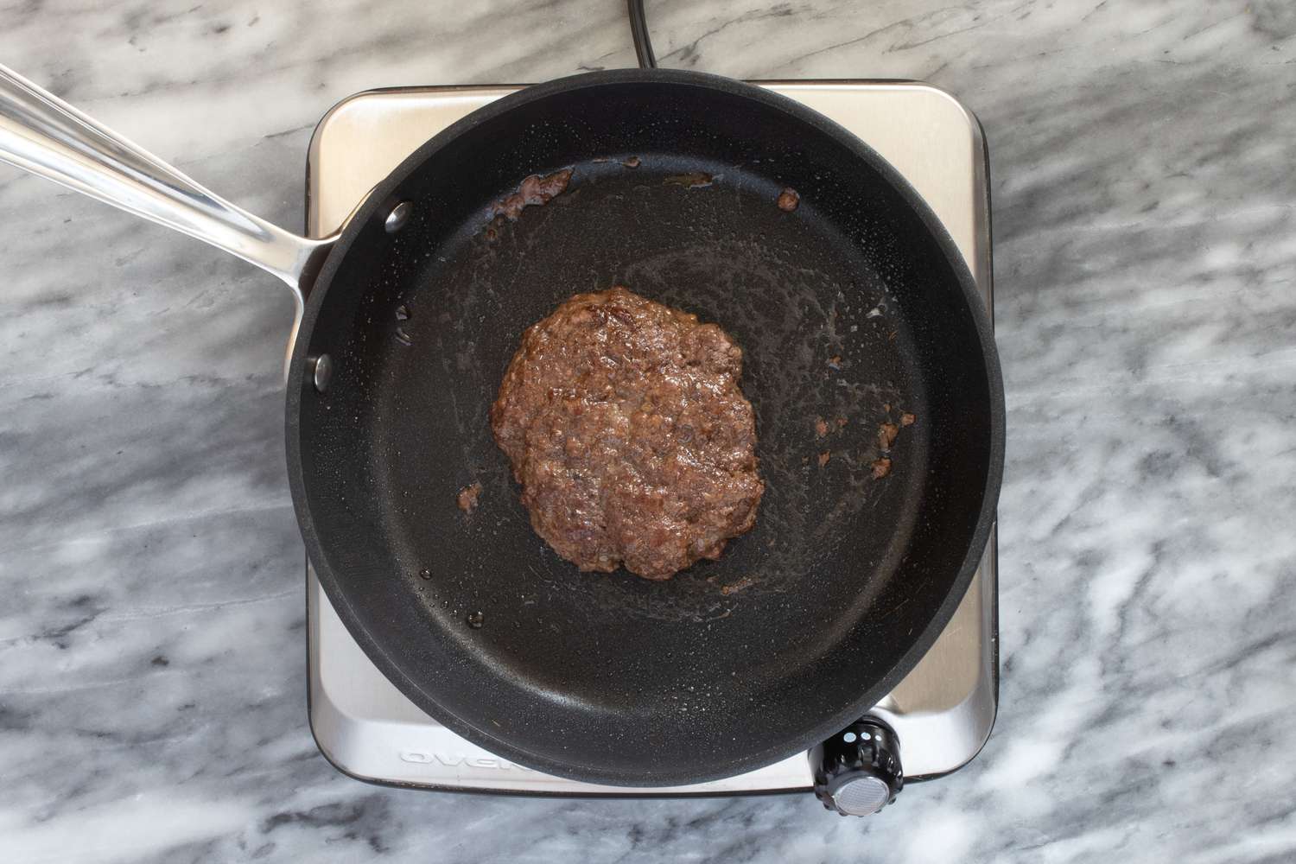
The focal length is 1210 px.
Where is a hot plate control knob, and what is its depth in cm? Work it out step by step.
Position in the image: (858, 768)
Endpoints: (836, 810), (884, 724)
Span in the image = √((884 - 836)² + (810 - 724)²) = 98 px
True span ≈ 3.4 cm
Depth = focal length · true span / span in the image = 1210 · 3.4 / 98 = 42.0 cm
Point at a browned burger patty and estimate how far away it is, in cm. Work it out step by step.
Position in the image: (630, 434)
Endpoints: (565, 302), (692, 561)
Span in the image = √((692 - 565)² + (561 - 302)²) = 288 px
True span ≈ 10.9 cm
Depth = focal length · true span / span in the image = 1210 · 10.9 / 288 = 45.8 cm
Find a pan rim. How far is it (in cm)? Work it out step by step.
Position in the image: (746, 758)
Endpoints: (285, 427), (1000, 441)
Span in the image = √((1000 - 285)² + (441 - 427)²) = 715 px
True span ≈ 24.7 cm
Depth = focal length · true span / span in the image = 1210 · 24.7 / 715 = 41.8 cm
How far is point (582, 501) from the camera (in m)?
0.456
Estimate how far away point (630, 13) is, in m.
0.481
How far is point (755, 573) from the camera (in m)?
0.468
